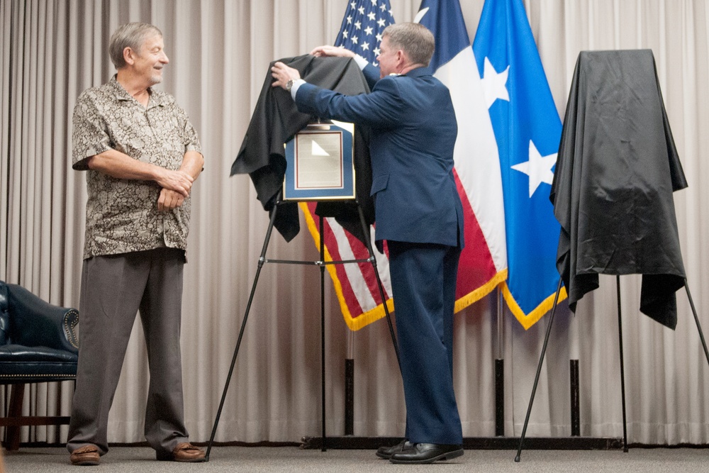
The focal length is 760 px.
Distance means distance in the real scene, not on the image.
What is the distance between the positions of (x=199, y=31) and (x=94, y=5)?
571 mm

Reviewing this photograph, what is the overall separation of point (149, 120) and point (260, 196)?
0.52 metres

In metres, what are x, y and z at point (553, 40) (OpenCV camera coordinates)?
(0.98, -0.96, 3.76)

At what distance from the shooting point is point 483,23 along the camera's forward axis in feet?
12.2

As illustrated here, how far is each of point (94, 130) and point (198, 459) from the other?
1274mm

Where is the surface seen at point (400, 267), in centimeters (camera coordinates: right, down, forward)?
(17, 11, 278)

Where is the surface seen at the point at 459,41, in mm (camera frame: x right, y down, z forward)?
(510, -945, 3693)

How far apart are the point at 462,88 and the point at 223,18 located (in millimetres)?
1315

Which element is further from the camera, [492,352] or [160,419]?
[492,352]

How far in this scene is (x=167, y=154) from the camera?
2.92 m

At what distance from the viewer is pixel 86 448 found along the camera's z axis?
2.67m

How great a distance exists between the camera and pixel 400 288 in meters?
2.77

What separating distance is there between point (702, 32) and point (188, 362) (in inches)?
117

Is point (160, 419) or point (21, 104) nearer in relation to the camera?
point (160, 419)

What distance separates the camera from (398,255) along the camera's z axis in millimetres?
2793

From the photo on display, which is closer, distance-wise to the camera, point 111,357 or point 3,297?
point 111,357

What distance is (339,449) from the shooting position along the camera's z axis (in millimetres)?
3252

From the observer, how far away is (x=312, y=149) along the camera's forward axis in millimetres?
3059

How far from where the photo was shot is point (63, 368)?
10.5 feet

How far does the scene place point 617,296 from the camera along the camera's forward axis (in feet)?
10.8

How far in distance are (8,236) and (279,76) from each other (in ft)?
6.13
